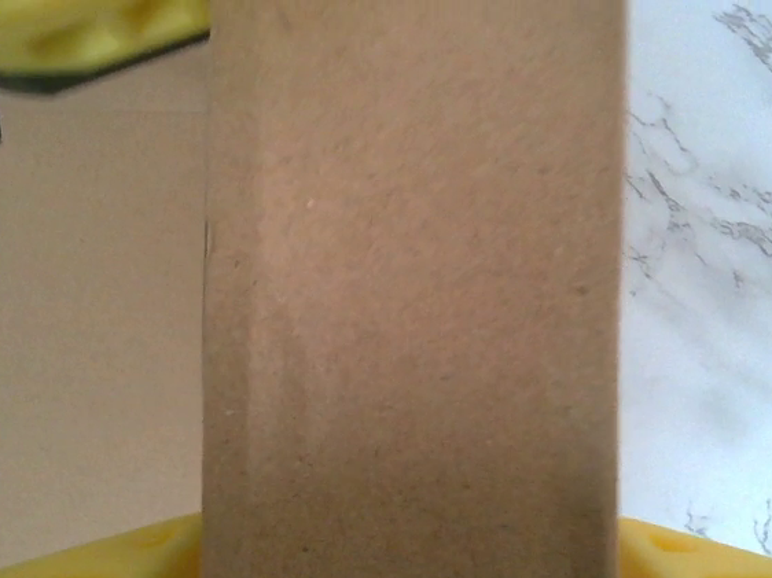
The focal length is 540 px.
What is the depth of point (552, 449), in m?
0.067
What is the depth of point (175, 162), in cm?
23.0
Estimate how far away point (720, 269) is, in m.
0.225
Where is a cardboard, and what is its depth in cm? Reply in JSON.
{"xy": [415, 157], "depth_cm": 6.7}
